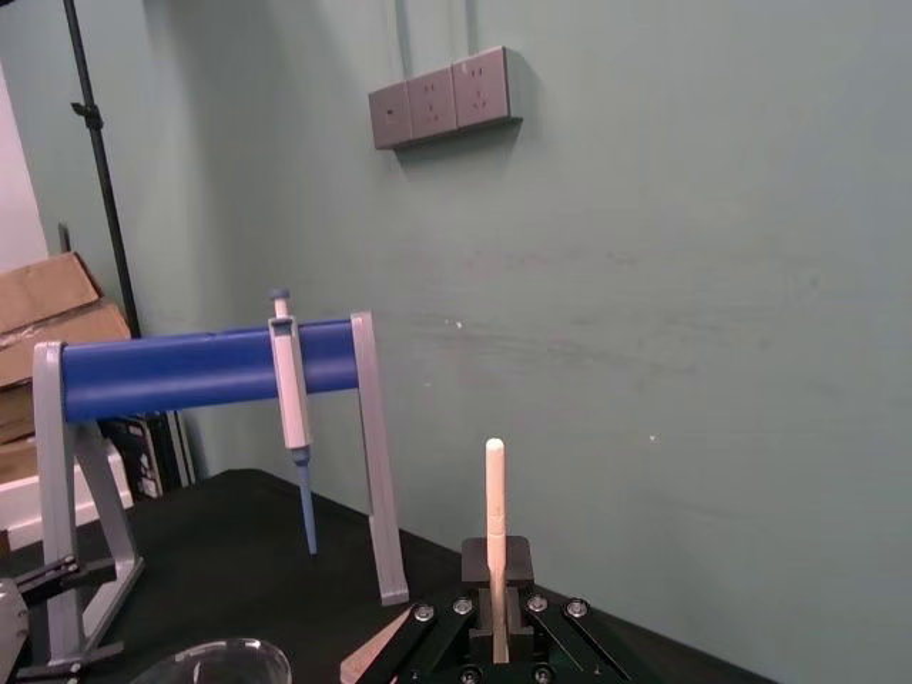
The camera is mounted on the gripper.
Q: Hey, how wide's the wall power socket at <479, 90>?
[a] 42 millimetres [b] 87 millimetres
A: b
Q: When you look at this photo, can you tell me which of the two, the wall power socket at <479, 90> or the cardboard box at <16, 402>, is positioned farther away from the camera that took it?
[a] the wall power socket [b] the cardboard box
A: b
